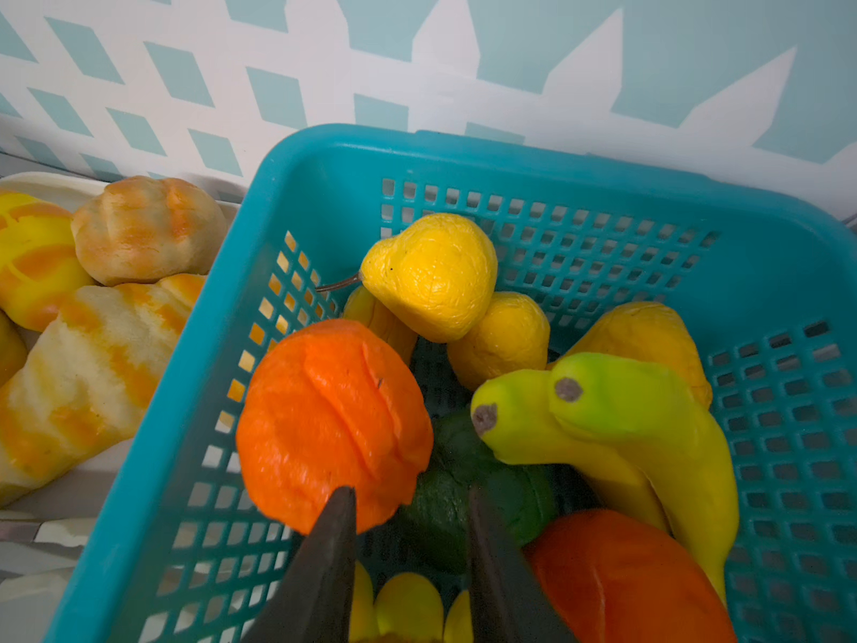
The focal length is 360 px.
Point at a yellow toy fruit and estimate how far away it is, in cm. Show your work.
Position in the image: (503, 344)
Endpoints: (447, 353), (548, 322)
Apparent size = √((548 - 447)² + (353 - 322)²) = 106 px
Real size ≈ 5.5 cm
Distance from the camera = focal length × real size / apparent size = 360 × 5.5 / 106 = 18.7 cm
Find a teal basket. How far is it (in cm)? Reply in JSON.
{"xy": [607, 233], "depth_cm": 18.2}
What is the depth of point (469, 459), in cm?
14.1
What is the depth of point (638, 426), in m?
0.100
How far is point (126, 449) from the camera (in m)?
0.192
